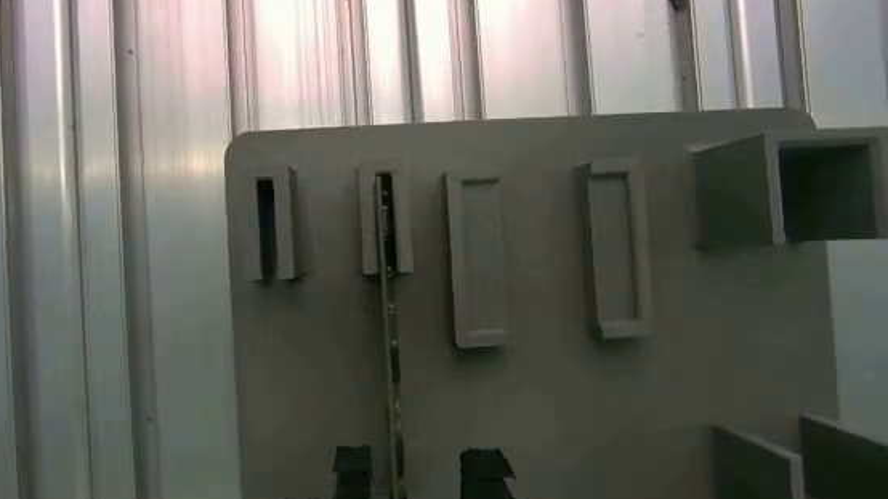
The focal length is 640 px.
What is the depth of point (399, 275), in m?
0.212
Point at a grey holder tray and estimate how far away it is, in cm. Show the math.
Position in the image: (611, 288)
Opposite edges: (238, 370), (832, 343)
Apparent size = √((832 - 238)² + (370 - 343)²) = 595 px
Physical size ≈ 20.5 cm
Distance = focal length · physical size / apparent size = 640 · 20.5 / 595 = 22.1 cm
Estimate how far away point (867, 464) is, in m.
0.191
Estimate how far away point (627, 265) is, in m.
0.208
